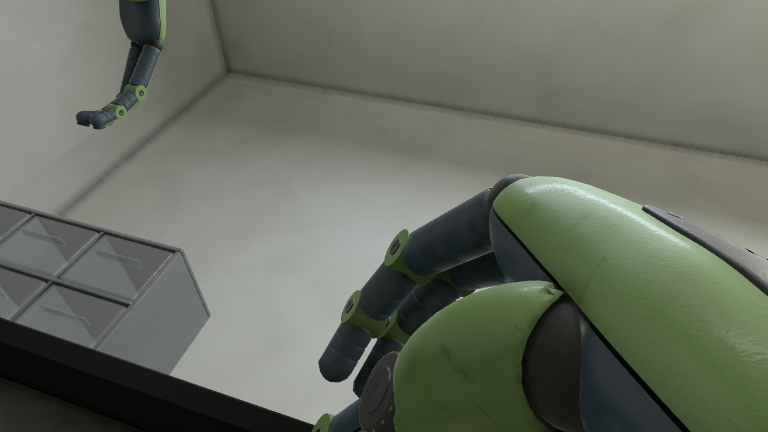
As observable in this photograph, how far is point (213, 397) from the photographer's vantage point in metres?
0.194

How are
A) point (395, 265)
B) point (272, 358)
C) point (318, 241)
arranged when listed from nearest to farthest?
point (395, 265), point (272, 358), point (318, 241)

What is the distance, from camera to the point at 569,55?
6.443ft

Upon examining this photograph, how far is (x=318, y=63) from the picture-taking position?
2361mm

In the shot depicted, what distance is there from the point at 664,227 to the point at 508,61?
7.005 ft

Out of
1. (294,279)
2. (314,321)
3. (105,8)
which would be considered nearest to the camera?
(314,321)

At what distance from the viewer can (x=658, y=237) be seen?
78 mm

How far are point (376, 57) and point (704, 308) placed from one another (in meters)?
2.304

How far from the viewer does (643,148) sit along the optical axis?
6.757 ft

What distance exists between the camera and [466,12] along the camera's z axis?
6.500 feet

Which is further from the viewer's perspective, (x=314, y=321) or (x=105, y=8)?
(x=105, y=8)

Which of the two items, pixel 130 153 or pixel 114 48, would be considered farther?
pixel 130 153

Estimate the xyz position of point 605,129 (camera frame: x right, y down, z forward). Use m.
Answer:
(0.960, -0.375, 2.121)

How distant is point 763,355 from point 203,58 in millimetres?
2605

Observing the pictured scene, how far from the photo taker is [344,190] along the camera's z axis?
187.1 cm

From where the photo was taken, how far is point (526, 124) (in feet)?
7.208

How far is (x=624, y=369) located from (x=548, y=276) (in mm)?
26

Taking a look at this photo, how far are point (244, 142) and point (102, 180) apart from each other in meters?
0.566

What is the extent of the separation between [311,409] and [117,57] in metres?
1.525

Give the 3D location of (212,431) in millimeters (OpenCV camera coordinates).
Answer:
(-70, 88, 201)

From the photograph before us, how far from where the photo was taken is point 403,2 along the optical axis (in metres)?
2.036

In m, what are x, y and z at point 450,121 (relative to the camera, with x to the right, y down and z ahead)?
(0.301, -0.428, 2.218)

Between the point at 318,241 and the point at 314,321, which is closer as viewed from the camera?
the point at 314,321
